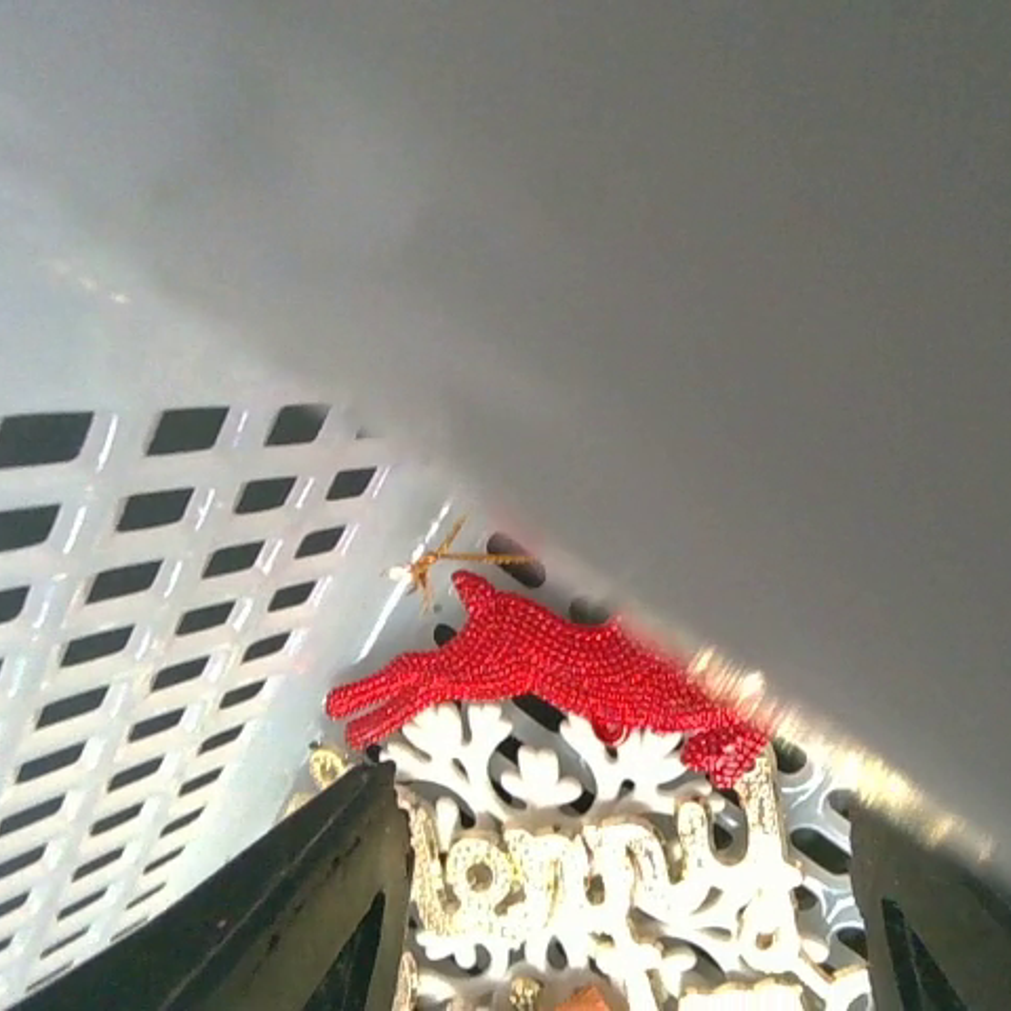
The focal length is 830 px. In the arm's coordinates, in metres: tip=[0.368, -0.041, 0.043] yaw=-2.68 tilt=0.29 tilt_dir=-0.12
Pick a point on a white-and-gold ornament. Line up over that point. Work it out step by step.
White-and-gold ornament: pixel (622, 864)
Where the gripper would land: (677, 693)
Gap right in the picture ≈ -0.008 m
Gap up in the picture ≈ -0.026 m
Picture right, in the arm's axes = (cos(yaw), sin(yaw)) = (cos(-2.68), sin(-2.68)) = (-0.895, -0.445)
Picture up, in the arm's axes = (-sin(yaw), cos(yaw)) = (0.445, -0.895)
Move = gap right × picture right + gap up × picture up = -0.008 × (-0.895, -0.445) + (-0.026) × (0.445, -0.895) = (-0.004, 0.027) m
New position = tip + move = (0.368, -0.041) + (-0.004, 0.027) = (0.364, -0.014) m
Length of the move = √((-0.004)² + 0.027²) = 0.027 m
Lined up before moving (within 0.02 m)? 0.027 ≥ 0.02, so no
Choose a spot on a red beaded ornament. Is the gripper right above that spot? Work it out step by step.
Red beaded ornament: pixel (548, 670)
Where the gripper would land: (677, 693)
Gap right in the picture ≈ -0.019 m
Gap up in the picture ≈ 0.002 m
Picture right, in the arm's axes = (cos(yaw), sin(yaw)) = (cos(-2.68), sin(-2.68)) = (-0.895, -0.445)
Picture up, in the arm's axes = (-sin(yaw), cos(yaw)) = (0.445, -0.895)
Move = gap right × picture right + gap up × picture up = -0.019 × (-0.895, -0.445) + 0.002 × (0.445, -0.895) = (0.018, 0.007) m
New position = tip + move = (0.368, -0.041) + (0.018, 0.007) = (0.386, -0.034) m
Length of the move = √(0.018² + 0.007²) = 0.019 m
Lined up (within 0.02 m)? 0.019 < 0.02, so yes
